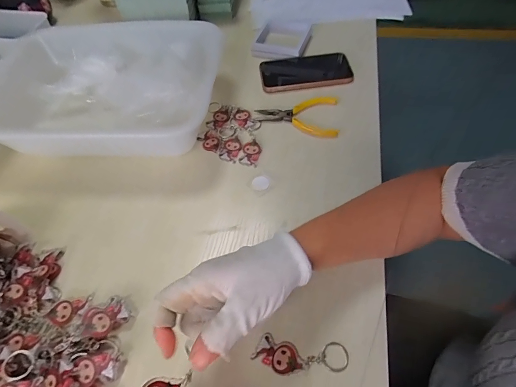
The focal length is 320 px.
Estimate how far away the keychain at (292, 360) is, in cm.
30.5
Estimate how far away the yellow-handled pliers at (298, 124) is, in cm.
49.4
